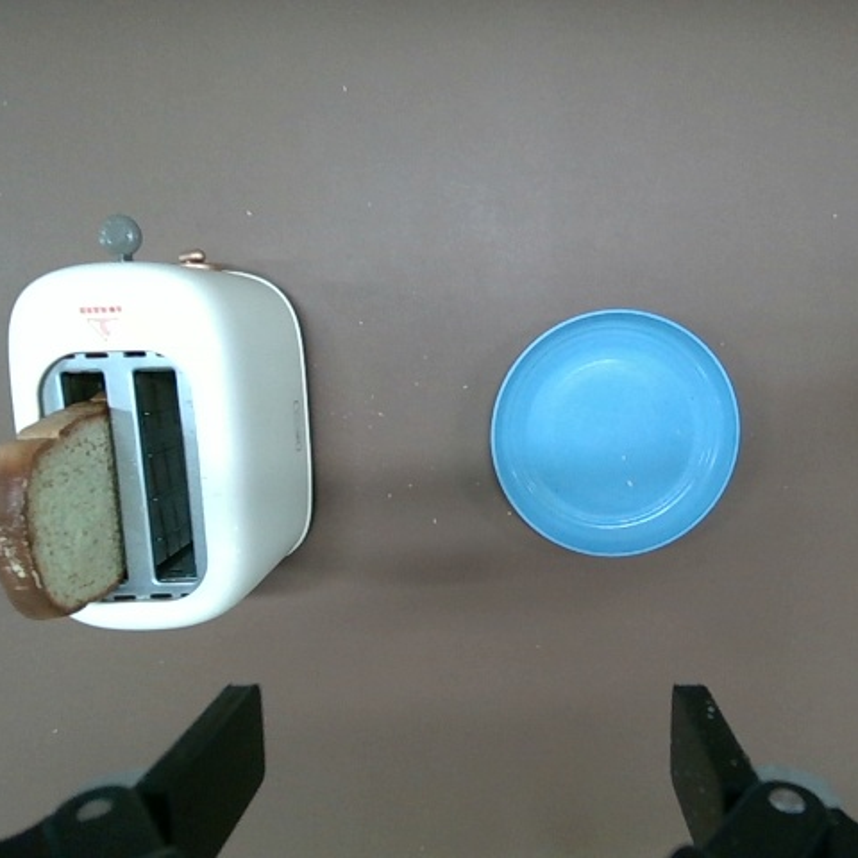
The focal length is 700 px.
distance from the bread slice at [52, 483] to the blue plate at [617, 410]? Round it. Reply in plain English. Between the bread slice at [52, 483] and the blue plate at [617, 410], the distance is 15 inches.
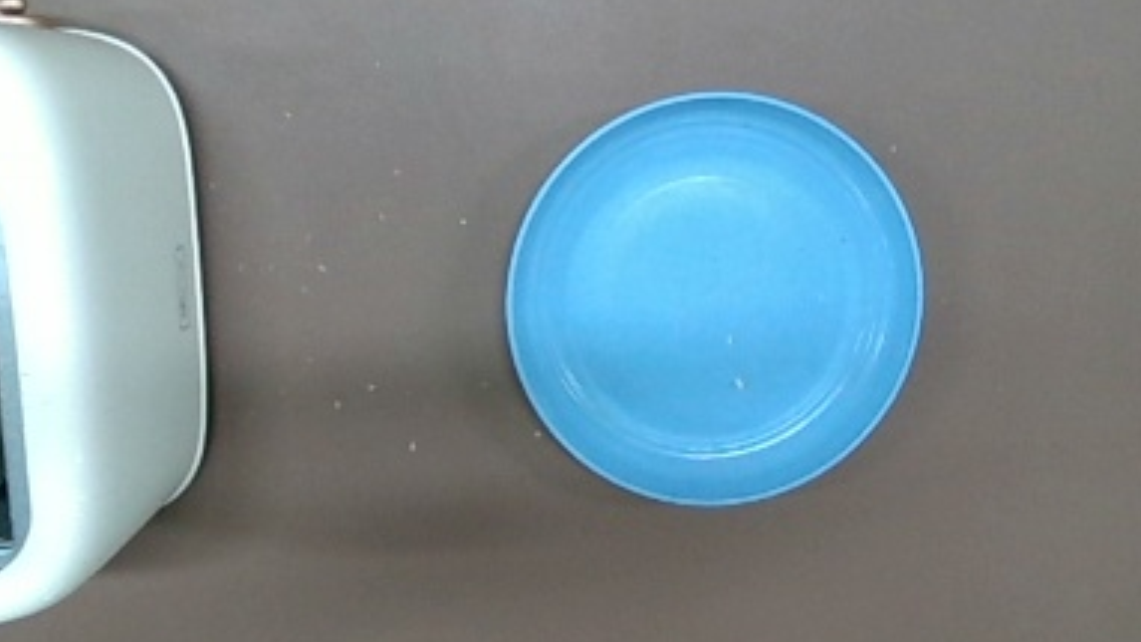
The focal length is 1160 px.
distance from the toaster at [4, 153] to the blue plate at [712, 294]? Round it. Reply in plain English. Between the toaster at [4, 153] and the blue plate at [712, 294], the distance is 13 inches.
